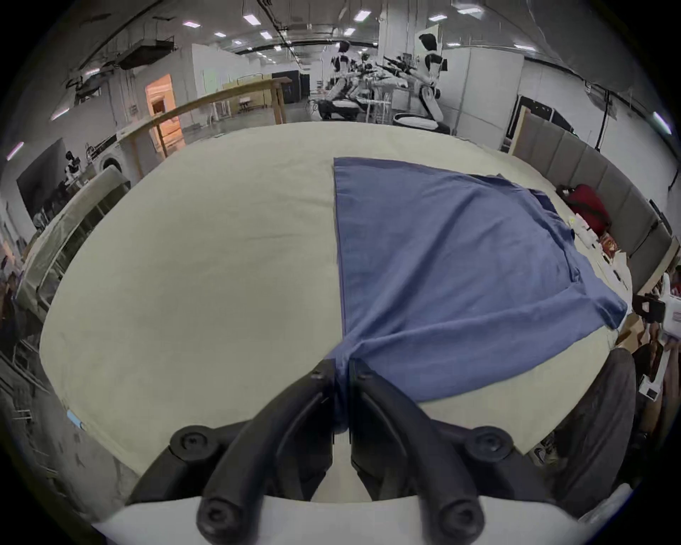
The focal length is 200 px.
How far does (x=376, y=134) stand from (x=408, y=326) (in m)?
0.70

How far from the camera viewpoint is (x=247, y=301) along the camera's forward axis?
180 mm

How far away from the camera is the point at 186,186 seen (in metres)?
0.36

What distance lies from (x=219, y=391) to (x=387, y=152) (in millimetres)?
578

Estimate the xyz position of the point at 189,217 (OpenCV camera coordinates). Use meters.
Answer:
(-0.259, -0.095, 0.276)

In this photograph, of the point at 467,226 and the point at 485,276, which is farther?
the point at 467,226

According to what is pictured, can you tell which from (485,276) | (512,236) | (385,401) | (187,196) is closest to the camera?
(385,401)

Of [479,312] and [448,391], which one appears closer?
[448,391]

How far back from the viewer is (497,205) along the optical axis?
0.31 m

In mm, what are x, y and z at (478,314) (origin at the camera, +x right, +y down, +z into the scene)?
(135, 40, 166)

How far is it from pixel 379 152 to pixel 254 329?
0.50 metres

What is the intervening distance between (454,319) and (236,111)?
772.1 cm

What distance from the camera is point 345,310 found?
0.582 ft

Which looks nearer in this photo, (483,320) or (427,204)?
(483,320)

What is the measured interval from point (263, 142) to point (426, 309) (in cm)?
68.0

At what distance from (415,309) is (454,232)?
144 mm

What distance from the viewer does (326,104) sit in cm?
258.8

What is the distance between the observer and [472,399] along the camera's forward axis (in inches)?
4.81

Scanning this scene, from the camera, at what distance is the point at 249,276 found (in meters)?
0.20

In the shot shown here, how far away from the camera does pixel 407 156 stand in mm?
454

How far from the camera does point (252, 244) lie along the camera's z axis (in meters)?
0.23

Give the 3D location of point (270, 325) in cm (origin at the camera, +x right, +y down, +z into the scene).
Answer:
(-6.2, 4.6, 16.6)

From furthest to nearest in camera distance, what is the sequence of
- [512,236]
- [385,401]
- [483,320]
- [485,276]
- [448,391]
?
[512,236] > [485,276] > [483,320] > [448,391] > [385,401]
